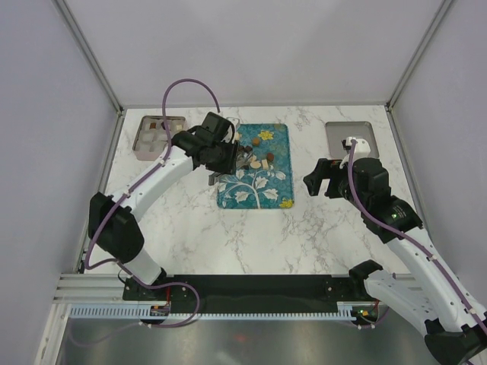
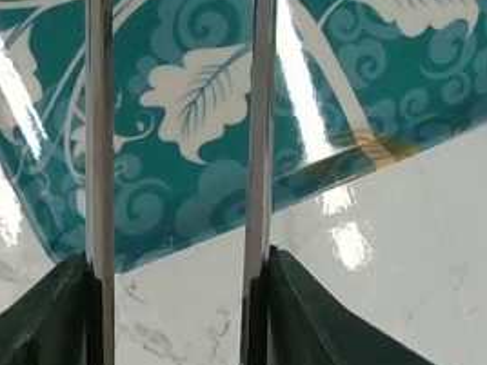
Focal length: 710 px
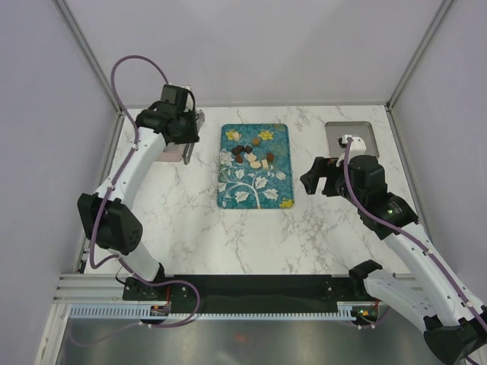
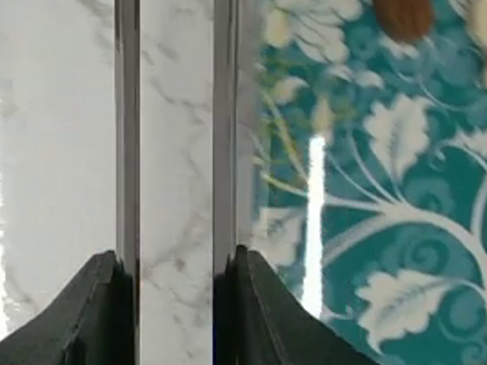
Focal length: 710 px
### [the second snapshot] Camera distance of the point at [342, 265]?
34 cm

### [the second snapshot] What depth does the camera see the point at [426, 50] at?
31 cm

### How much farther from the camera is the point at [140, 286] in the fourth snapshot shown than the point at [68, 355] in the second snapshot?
25 cm

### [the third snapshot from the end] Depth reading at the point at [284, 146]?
31 cm

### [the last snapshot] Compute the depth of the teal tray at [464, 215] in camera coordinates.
39 cm

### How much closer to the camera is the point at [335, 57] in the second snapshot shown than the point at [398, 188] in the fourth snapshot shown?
7 cm

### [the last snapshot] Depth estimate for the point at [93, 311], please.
11 cm

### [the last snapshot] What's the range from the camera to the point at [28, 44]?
33 cm

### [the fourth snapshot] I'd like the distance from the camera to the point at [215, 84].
35 cm

